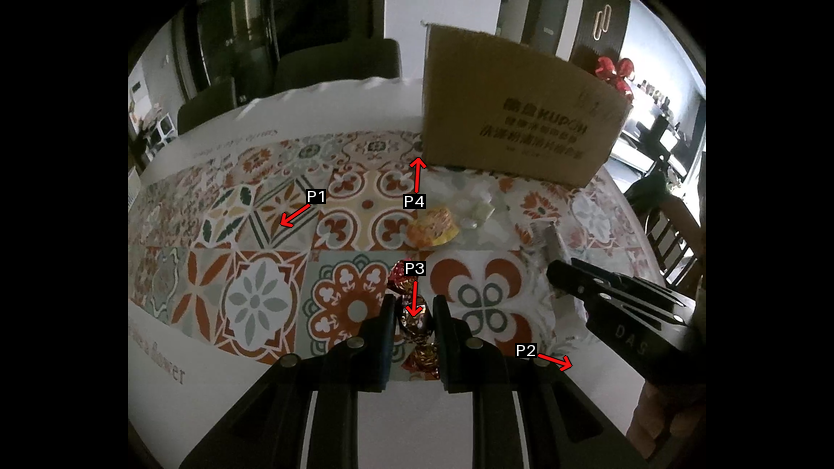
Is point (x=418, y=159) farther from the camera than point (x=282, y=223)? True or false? True
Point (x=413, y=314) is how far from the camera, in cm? 11
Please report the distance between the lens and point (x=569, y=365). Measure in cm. 13
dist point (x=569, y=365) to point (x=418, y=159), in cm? 26
